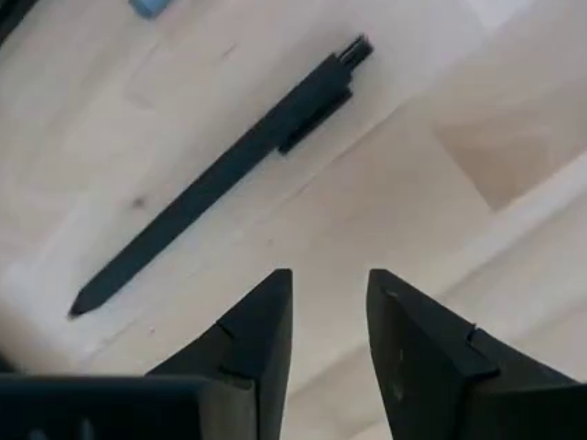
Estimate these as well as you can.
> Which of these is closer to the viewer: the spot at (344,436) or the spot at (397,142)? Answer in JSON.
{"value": "spot at (397,142)"}
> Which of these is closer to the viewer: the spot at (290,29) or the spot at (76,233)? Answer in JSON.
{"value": "spot at (290,29)"}
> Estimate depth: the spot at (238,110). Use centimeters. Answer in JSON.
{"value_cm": 14.3}
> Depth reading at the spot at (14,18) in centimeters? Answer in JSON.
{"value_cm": 13.7}
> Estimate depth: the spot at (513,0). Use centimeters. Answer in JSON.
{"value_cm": 12.5}
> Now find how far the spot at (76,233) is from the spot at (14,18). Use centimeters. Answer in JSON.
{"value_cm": 7.3}
